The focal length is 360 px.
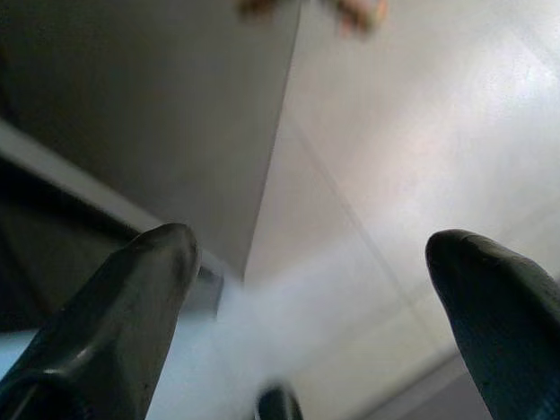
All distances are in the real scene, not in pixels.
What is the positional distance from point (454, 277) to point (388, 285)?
2.060 ft

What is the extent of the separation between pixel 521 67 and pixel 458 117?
7.59 inches

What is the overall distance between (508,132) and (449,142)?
12.4 centimetres

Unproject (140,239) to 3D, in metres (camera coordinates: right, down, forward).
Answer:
(-0.032, 0.007, 0.085)

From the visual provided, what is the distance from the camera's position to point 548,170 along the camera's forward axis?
704 mm

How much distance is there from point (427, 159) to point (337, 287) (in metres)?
0.309

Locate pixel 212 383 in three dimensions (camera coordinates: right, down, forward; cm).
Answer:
(-12.0, 30.8, 64.7)

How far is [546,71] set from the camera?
766mm

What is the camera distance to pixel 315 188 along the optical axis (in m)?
0.726

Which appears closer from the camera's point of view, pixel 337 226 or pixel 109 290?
pixel 109 290

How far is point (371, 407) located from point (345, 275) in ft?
0.767

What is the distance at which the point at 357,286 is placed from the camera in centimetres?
68.3

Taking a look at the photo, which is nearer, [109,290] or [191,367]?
[109,290]

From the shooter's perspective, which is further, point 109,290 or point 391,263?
point 391,263

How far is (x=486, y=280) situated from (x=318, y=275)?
0.624 metres

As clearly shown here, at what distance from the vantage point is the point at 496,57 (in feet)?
2.557

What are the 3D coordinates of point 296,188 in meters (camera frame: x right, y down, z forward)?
(0.033, -0.042, 0.726)

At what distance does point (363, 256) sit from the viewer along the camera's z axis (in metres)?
0.695

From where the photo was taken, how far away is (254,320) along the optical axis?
670 mm

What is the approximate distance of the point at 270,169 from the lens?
735 mm

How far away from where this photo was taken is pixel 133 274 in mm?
70
